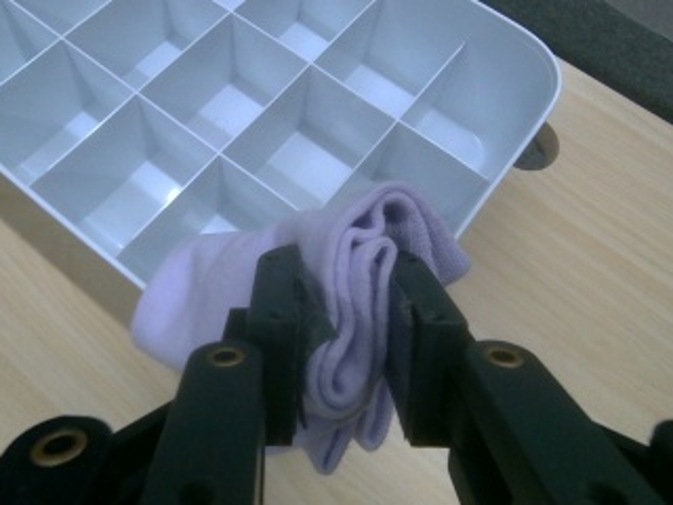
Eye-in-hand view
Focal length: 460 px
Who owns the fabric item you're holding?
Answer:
Can't tell from the photo.
How far into the scene is pixel x=653, y=375, counting from the camera? A rough figure will do.
Answer:
About 29 centimetres
Can you tell me whether pixel x=331, y=169 or the folded lilac knit sock at x=354, y=316 is closer to the camera?
Answer:
The folded lilac knit sock at x=354, y=316
Next, the distance between the folded lilac knit sock at x=354, y=316 and pixel x=451, y=270. A rough figure will do.
Answer:
About 4 centimetres
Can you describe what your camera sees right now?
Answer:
Your black gripper is holding a folded lilac piece of knit fabric that looks like a sock. Behind it is a pale tray divided into many compartments, and the ones in view look empty. The tray sits on a light wood-grain surface, with something dark grey in the upper right corner.
Please compare pixel x=440, y=59 and pixel x=150, y=381 and say which is nearer to the camera.
Answer:
Pixel x=150, y=381
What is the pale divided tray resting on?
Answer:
It is resting on a light wood-grain surface.
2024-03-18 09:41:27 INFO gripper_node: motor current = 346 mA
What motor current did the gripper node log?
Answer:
346 mA
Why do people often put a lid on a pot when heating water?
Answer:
A lid keeps heat and steam in, so the water boils sooner and uses less energy.
